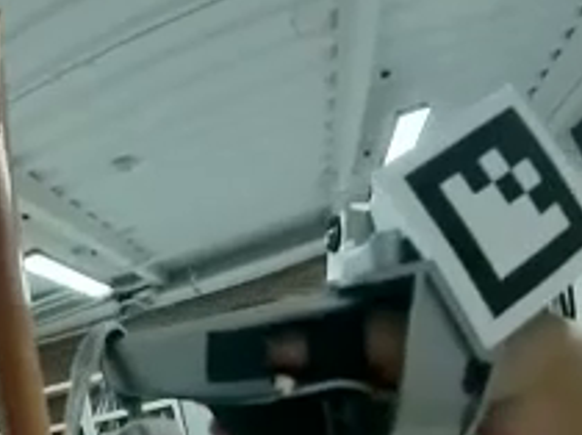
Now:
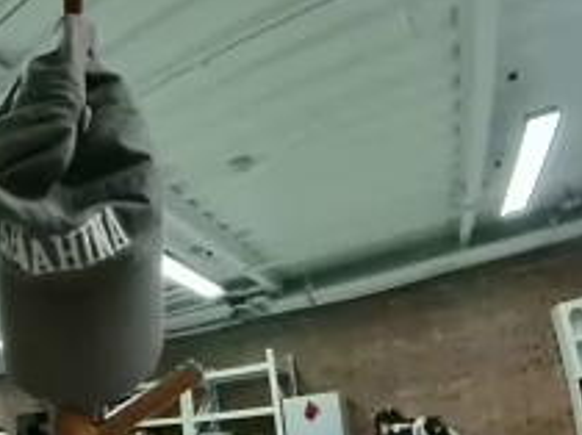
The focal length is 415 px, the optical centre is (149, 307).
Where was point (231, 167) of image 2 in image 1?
[113, 167]
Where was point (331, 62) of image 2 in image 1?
[213, 63]
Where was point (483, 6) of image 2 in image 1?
[364, 12]
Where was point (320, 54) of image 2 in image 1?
[203, 55]
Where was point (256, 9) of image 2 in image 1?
[141, 10]
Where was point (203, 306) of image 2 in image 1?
[90, 305]
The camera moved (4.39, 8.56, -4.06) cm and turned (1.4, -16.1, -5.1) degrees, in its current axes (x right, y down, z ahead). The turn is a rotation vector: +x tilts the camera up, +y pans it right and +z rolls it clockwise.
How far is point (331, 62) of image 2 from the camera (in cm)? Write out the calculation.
Same point in image 1: (213, 63)
Lens distortion: too large to triangulate
Depth by eye ≈ 168.5 cm
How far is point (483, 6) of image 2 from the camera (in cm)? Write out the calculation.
Same point in image 1: (364, 12)
Lens distortion: too large to triangulate
Depth by eye ≈ 112.4 cm
